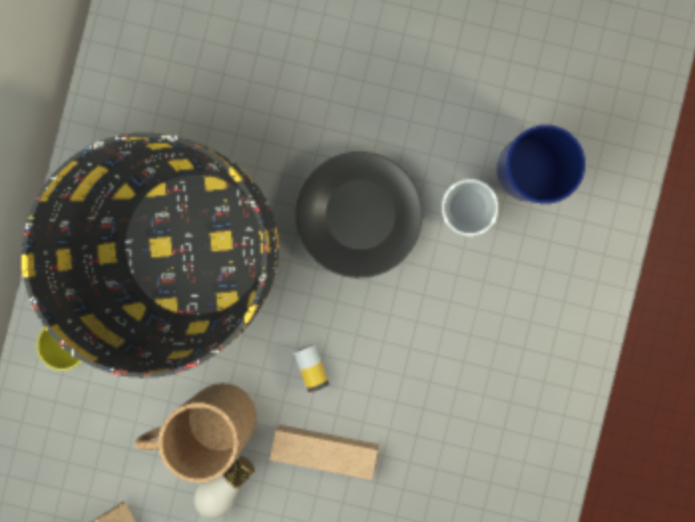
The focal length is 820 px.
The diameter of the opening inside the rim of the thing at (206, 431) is 0.076 metres.
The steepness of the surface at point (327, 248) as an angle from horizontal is 28°.
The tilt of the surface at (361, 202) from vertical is 90°.
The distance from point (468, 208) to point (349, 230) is 0.142 metres.
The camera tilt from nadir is 7°.
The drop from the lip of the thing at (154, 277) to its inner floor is 0.172 metres.
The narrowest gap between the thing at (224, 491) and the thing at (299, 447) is 0.022 metres.
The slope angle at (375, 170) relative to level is 28°.
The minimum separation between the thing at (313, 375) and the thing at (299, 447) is 0.047 metres.
